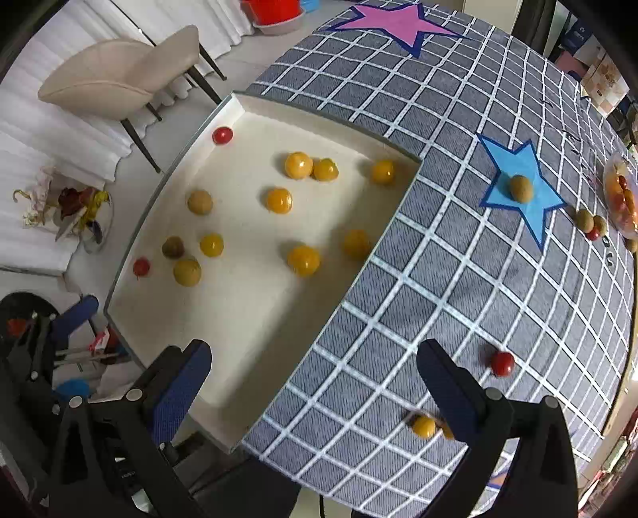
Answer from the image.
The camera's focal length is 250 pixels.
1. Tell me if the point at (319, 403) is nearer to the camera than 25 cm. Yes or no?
Yes.
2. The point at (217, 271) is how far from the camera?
21.0 cm.
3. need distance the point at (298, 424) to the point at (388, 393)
8.3 cm.
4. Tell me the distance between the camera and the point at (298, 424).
18.7 cm.
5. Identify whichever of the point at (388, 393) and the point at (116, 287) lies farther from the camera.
The point at (116, 287).
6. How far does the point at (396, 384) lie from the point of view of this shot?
17.7 cm.
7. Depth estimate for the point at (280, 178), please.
21.0 cm.
